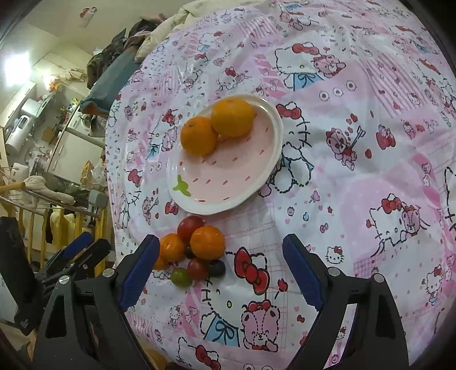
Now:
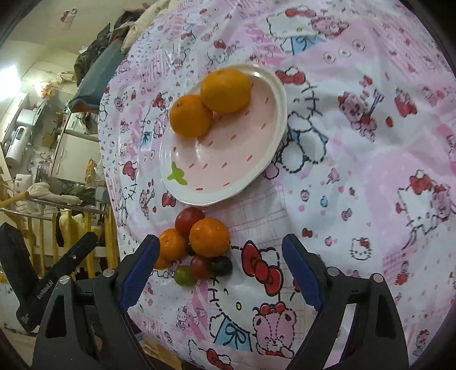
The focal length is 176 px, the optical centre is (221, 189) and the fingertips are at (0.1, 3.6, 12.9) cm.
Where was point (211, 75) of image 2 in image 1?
[221, 101]
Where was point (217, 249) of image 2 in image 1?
[214, 253]
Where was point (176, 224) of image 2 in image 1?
[178, 230]
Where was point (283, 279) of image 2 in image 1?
[269, 280]
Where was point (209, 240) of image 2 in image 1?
[208, 244]
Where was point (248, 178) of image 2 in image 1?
[245, 194]
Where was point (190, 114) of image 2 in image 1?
[200, 135]
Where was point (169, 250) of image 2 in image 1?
[170, 251]
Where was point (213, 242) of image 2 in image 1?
[212, 246]
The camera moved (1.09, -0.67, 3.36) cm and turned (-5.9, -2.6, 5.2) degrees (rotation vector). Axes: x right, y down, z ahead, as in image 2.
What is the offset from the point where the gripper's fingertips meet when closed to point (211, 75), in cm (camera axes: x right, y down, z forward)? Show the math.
Match in image 1: (221, 101)
Lens distortion: too large to triangulate
Depth by eye ~ 18.3 cm
Right of the camera ~ -1.2 cm
Down from the camera ~ -14.1 cm
Offset = (right, down, depth) - fingertips = (-1.2, -14.1, 18.3) - (0.1, 3.6, 12.9) = (-1.3, -17.7, 5.4) cm
Would the fingertips close on that exact spot? no
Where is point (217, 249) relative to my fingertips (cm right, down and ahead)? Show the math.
Match in image 1: (214, 253)
Lens distortion: too large to triangulate
Depth by eye ~ 16.9 cm
Right of the camera ~ -0.3 cm
Down from the camera ~ 6.0 cm
Offset = (right, down, depth) - fingertips = (-0.3, 6.0, 16.9) - (0.1, 3.6, 12.9) = (-0.4, 2.4, 4.0) cm
Would the fingertips close on that exact spot? no
